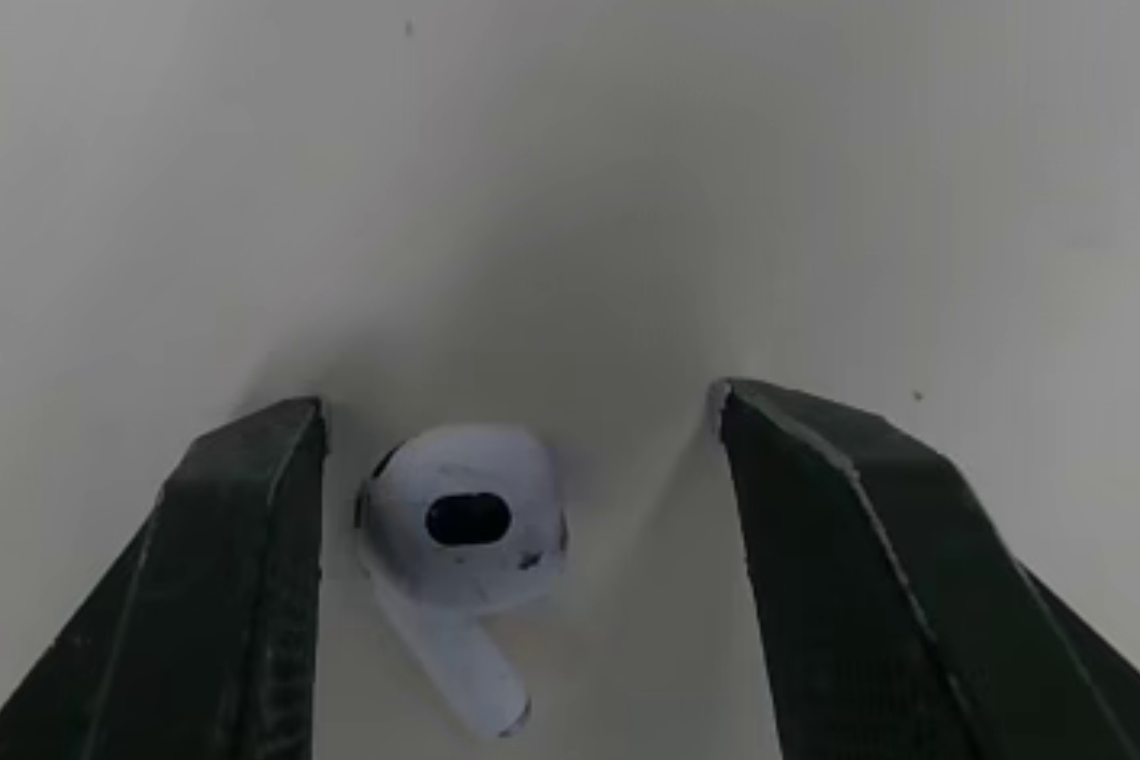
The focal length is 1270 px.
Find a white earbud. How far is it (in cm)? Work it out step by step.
Pixel: (455, 516)
Endpoints: (375, 581), (552, 581)
Apparent size = 552 − 375 = 177 px
True size ≈ 1.5 cm
Distance from the camera = focal length × true size / apparent size = 1270 × 1.5 / 177 = 10.8 cm
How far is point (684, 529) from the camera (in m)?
0.104
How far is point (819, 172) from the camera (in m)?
0.095
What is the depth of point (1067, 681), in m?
0.063
